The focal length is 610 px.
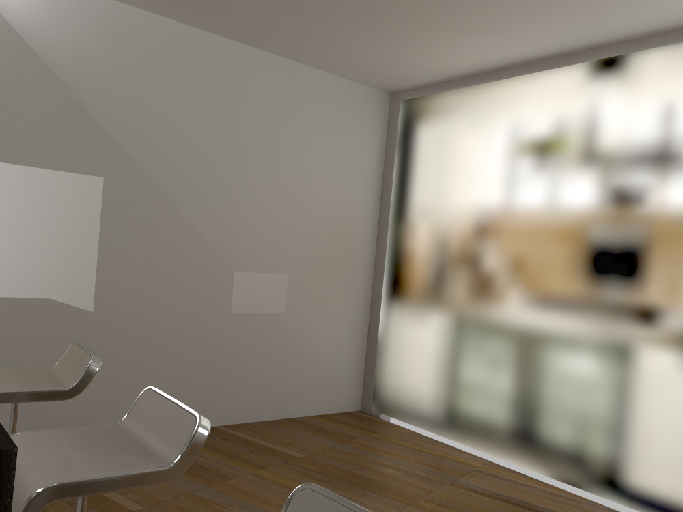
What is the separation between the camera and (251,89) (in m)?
4.40

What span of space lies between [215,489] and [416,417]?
6.33 ft

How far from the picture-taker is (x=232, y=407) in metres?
4.44

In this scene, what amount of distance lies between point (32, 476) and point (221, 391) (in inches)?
121

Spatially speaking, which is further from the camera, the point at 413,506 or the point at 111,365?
the point at 111,365

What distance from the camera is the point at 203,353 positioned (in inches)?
168

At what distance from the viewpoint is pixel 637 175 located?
138 inches

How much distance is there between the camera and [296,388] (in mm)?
4787

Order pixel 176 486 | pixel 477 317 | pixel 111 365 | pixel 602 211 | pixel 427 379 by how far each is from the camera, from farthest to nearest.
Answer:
1. pixel 427 379
2. pixel 477 317
3. pixel 111 365
4. pixel 602 211
5. pixel 176 486

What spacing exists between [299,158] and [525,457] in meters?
2.67

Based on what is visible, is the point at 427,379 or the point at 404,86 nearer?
the point at 427,379

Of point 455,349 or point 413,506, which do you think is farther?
point 455,349

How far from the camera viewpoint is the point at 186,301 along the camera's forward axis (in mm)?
4170

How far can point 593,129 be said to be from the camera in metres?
3.73

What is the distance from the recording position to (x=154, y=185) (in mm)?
3987

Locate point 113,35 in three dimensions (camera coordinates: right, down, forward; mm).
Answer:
(-1418, -1375, 3777)

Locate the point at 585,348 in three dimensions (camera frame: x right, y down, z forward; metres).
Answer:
(1.48, 0.56, 3.66)

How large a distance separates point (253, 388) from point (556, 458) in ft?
7.09

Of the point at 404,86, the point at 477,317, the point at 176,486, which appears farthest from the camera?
the point at 404,86

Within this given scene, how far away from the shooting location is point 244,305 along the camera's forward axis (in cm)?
446

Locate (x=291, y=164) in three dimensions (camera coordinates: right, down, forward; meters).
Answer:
(-0.38, -0.70, 4.65)

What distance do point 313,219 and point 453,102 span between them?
141 cm

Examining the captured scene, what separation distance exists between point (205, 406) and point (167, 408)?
2.77 metres
